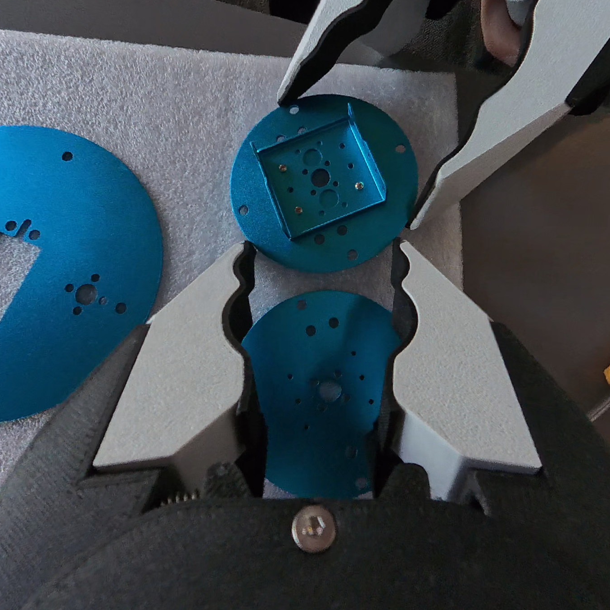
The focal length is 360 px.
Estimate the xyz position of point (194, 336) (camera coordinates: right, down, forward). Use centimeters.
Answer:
(-2.6, 0.7, 9.1)

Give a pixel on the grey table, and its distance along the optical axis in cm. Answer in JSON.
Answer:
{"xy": [594, 218], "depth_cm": 16.5}

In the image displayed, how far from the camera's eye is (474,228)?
163 mm

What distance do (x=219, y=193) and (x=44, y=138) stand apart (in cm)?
7.8

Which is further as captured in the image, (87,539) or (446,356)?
(446,356)

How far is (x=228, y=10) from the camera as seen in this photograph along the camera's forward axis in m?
0.172

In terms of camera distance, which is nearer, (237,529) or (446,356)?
(237,529)

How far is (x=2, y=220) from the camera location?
0.153 metres

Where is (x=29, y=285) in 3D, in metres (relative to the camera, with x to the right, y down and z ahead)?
(-0.108, -0.009, 0.150)

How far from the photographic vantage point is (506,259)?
0.161 meters

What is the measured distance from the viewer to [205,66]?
6.55 inches

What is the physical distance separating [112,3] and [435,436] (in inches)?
9.14

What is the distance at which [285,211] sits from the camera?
0.487 feet

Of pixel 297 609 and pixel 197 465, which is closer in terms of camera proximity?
pixel 297 609

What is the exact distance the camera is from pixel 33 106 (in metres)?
0.161

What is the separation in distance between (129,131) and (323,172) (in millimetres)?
89

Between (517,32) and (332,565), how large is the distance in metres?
0.211

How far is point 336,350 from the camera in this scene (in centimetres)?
14.8
